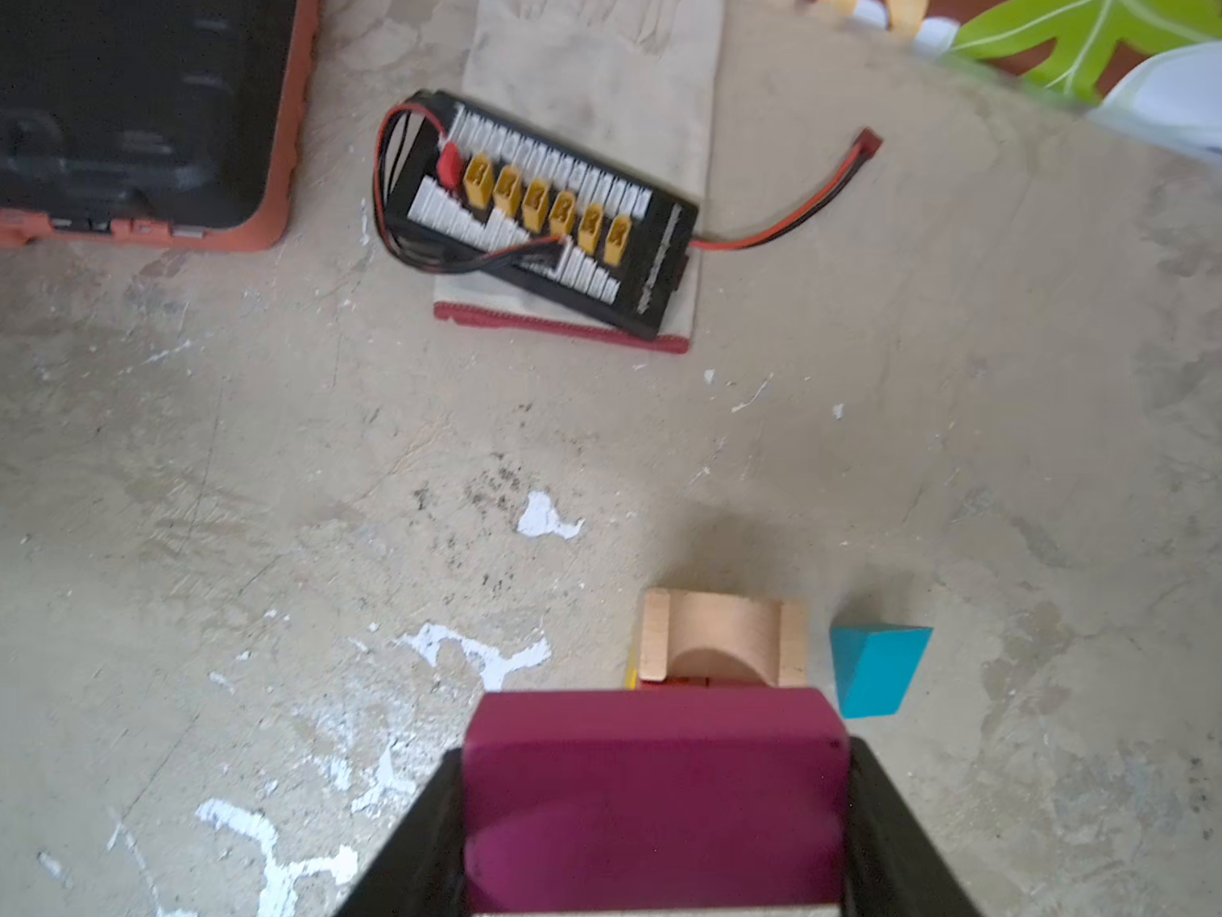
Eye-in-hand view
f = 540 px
How big is the magenta block at <673, 798> along its longest side?
5.7 centimeters
The teal block at <877, 653> and the magenta block at <673, 798>: which one is nearer to the camera?
The magenta block
